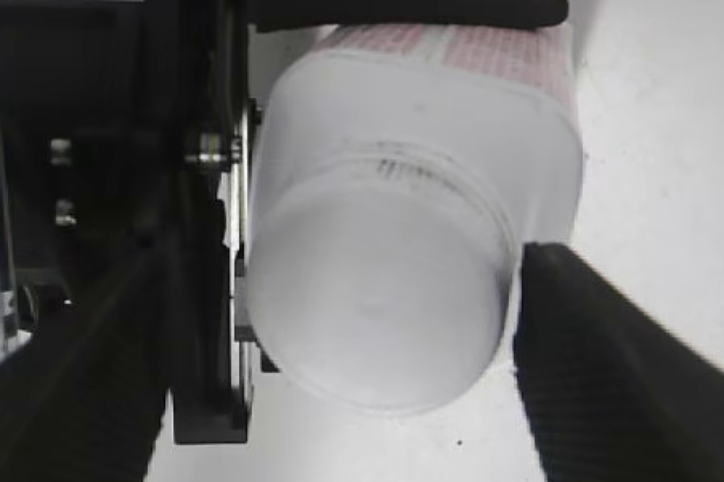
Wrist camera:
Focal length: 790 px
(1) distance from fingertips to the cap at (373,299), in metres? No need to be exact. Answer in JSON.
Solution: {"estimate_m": 0.01}
